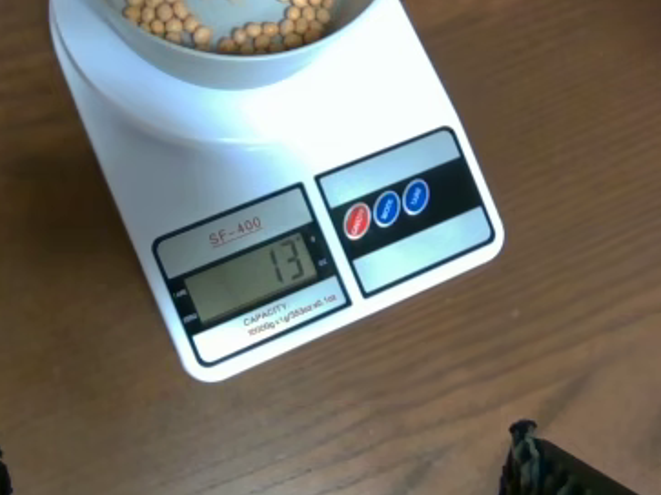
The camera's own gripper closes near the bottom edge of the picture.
- How far the fingers are from the display located at 266,270? Round it.
- 15 cm.
- What distance along the pointing axis separates the jaws from the white scale located at 299,190? Round it.
- 16 cm.
- For alignment with the white scale located at 299,190, is a left correction of the hand required?
- No.
